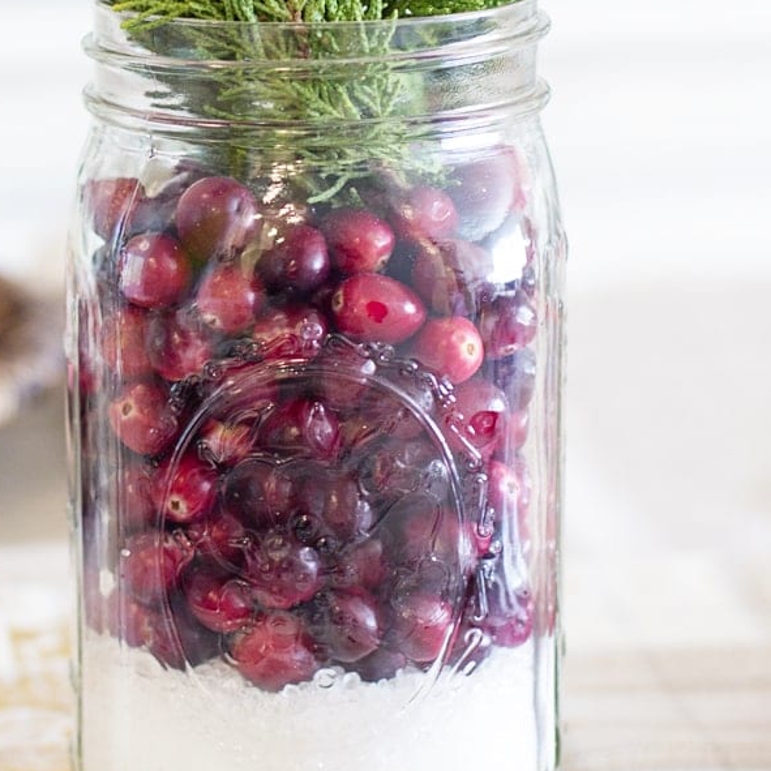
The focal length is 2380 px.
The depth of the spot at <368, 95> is forty-five centimetres.
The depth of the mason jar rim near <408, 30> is forty-five centimetres.
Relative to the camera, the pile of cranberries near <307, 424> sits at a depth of forty-five centimetres.
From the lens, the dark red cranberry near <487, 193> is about forty-six centimetres away.
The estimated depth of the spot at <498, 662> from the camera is forty-eight centimetres.
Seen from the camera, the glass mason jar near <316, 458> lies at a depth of forty-five centimetres.
